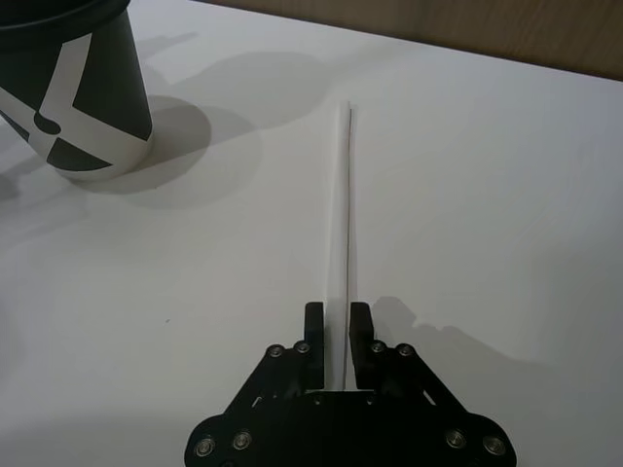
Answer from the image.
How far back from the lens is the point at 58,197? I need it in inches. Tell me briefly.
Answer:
Approximately 8.6 inches.
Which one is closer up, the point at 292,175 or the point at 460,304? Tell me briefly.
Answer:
The point at 460,304.
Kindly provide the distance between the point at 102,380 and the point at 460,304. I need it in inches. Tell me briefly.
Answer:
~6.7 inches
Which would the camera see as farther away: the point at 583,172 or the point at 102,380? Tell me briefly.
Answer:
the point at 583,172
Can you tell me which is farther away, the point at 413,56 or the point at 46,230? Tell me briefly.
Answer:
The point at 413,56, it's more distant.
